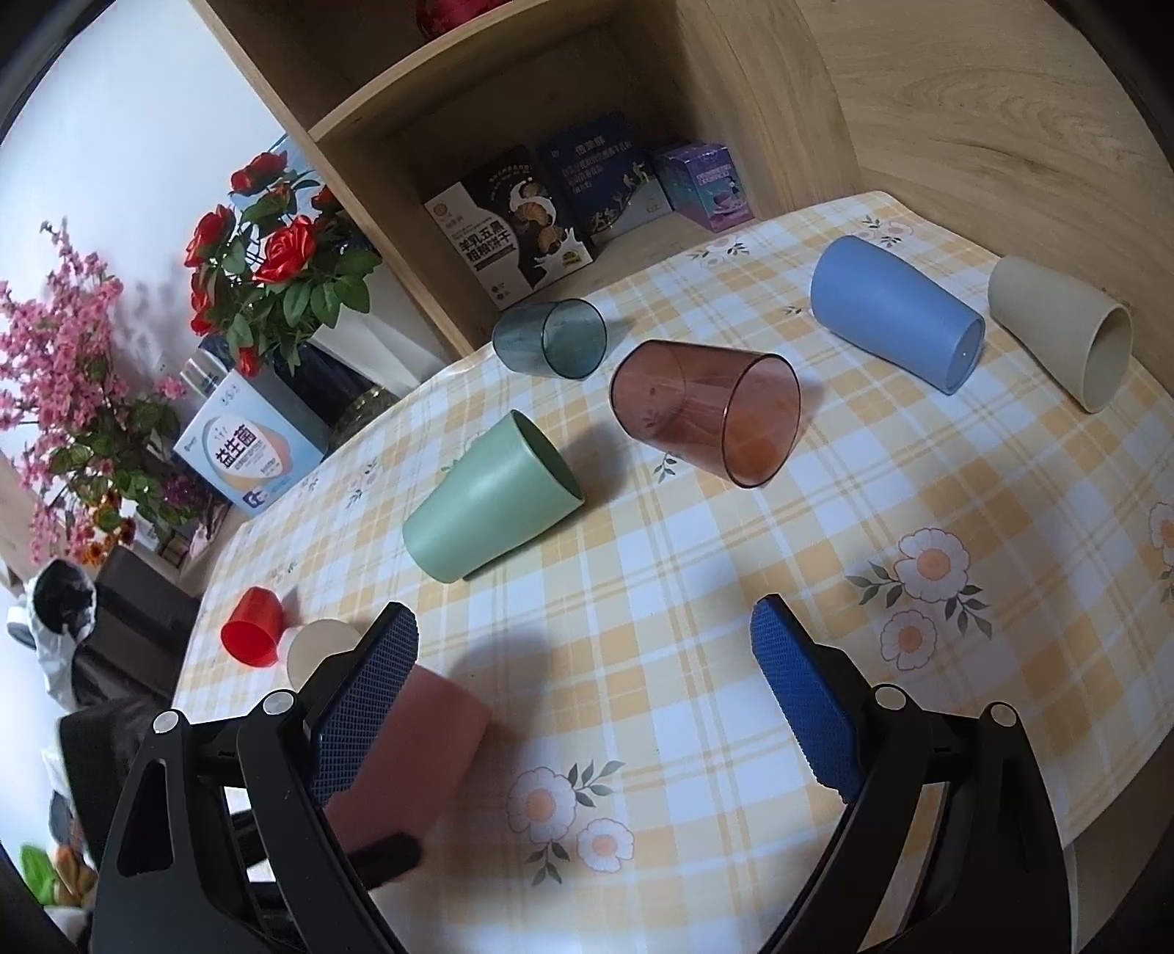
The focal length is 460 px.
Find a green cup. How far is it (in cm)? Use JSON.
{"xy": [511, 485], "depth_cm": 24.9}
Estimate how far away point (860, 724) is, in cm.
6.2
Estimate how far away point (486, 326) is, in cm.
58.7
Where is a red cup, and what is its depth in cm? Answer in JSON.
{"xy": [258, 621], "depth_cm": 34.2}
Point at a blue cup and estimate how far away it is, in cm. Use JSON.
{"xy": [870, 296], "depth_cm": 20.9}
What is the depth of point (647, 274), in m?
0.470
